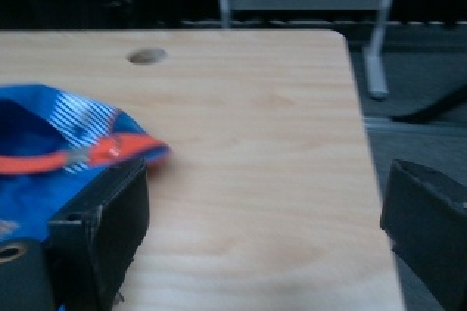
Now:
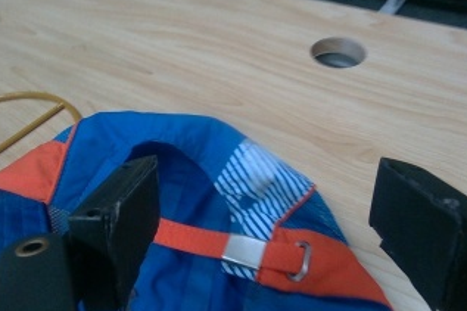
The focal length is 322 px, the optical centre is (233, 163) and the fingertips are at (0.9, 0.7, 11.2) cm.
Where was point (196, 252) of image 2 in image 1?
[46, 169]
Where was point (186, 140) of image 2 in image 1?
[20, 98]
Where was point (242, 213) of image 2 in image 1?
[76, 140]
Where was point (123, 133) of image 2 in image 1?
out of view
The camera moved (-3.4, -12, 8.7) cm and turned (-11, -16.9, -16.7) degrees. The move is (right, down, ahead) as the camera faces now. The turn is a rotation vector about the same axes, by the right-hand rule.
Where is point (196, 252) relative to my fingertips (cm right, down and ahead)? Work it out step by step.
In image 1: (46, 169)
Lens distortion: small
Without the rotation = (46, 169) rotated by (11, 16.9, 16.7) degrees = (167, 73)
Disparity in y = 73 − 252 = -179 px
Pixels from centre = 73 − 163 = -90 px
Depth = (focal length × move down − pixels from centre × move ahead) / disparity = (322 × (-12) − (-90) × 8.7) / (-179) = (-3864 − (-783)) / (-179) = -3081 / (-179) = 17.2 cm
Right of the camera = (x − centre x) × depth / focal length = (196 − 233) × 17.2 / 322 = -2.0 cm
Down from the camera = (y − centre y) × depth / focal length = (252 − 163) × 17.2 / 322 = 4.8 cm
Offset = (right, down, depth) − fingertips = (-2.0, 4.8, 17.2) − (0.9, 0.7, 11.2) = (-2.9, 4.1, 6.0) cm
Is that point where the fingertips would close? no
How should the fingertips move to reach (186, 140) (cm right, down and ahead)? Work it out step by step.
In image 1: (20, 98)
Lens distortion: small
Without the rotation = (20, 98) rotated by (11, 16.9, 16.7) degrees = (160, 0)
Disparity in y = 0 − 140 = -140 px
Pixels from centre = 0 − 163 = -163 px
Depth = (focal length × move down − pixels from centre × move ahead) / disparity = (322 × (-12) − (-163) × 8.7) / (-140) = (-3864 − (-1418.1)) / (-140) = -2445.9 / (-140) = 17.5 cm
Right of the camera = (x − centre x) × depth / focal length = (186 − 233) × 17.5 / 322 = -2.6 cm
Down from the camera = (y − centre y) × depth / focal length = (140 − 163) × 17.5 / 322 = -1.2 cm
Offset = (right, down, depth) − fingertips = (-2.6, -1.2, 17.5) − (0.9, 0.7, 11.2) = (-3.5, -1.9, 6.3) cm
Is that point where the fingertips would close? no
